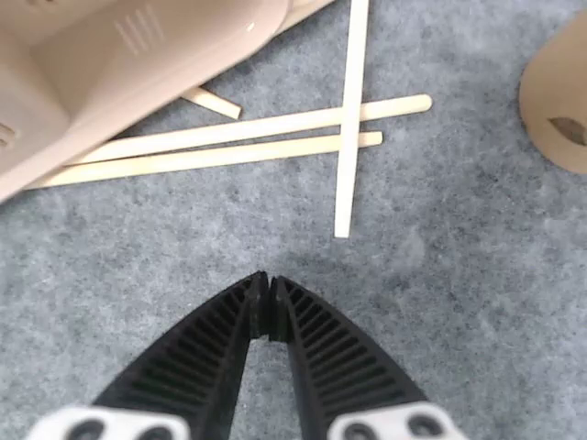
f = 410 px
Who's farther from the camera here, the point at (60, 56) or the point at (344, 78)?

point at (344, 78)

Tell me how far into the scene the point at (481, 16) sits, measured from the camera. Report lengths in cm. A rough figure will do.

15

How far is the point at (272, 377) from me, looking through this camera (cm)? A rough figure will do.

13

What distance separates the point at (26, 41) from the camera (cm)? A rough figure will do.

11

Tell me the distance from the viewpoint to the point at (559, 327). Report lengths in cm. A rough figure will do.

14

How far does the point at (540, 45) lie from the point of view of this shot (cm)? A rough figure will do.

15

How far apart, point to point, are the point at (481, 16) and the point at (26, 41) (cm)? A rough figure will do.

15

